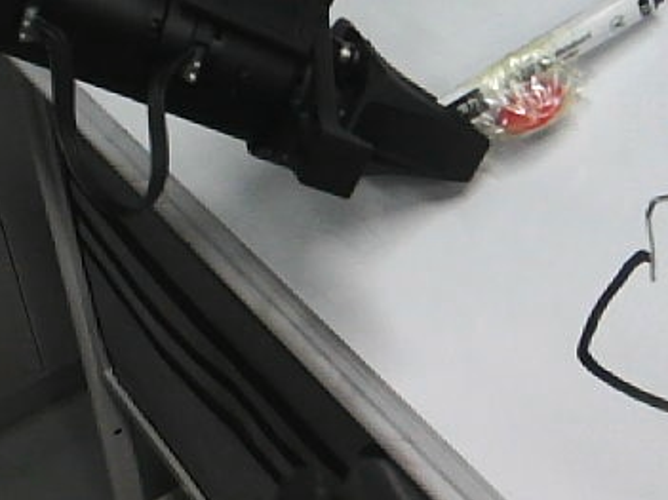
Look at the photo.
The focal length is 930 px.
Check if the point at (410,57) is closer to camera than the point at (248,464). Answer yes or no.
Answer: yes
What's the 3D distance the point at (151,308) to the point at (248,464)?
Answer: 144mm
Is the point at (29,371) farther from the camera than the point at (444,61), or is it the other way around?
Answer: the point at (29,371)
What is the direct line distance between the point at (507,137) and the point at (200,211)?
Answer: 168mm
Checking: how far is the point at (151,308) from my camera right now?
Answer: 724mm
